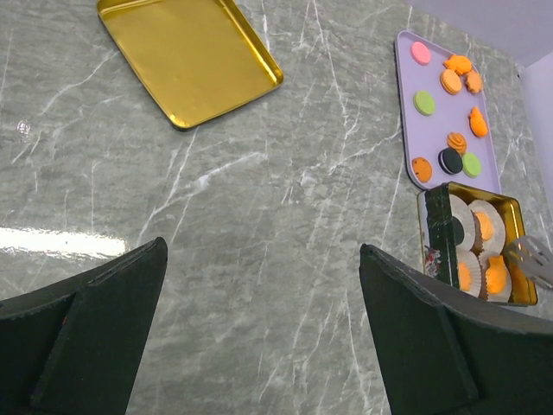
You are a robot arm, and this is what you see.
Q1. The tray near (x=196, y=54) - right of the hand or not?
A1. no

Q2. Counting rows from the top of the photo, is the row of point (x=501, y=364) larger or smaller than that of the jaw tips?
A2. larger

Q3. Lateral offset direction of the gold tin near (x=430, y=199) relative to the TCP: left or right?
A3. right

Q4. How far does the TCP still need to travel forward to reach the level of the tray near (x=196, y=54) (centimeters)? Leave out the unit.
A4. 33.8

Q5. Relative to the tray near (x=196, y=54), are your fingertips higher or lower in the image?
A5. lower

